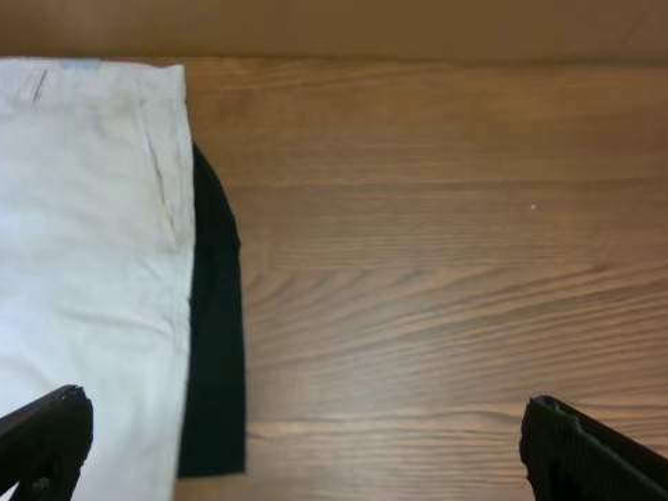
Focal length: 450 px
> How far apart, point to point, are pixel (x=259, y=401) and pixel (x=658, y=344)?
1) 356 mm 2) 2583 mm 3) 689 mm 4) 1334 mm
1)
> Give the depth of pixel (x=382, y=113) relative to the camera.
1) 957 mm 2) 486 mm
2)
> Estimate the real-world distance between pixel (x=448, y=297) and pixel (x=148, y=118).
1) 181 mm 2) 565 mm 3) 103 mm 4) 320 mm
4)
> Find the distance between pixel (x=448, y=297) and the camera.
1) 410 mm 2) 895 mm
1)
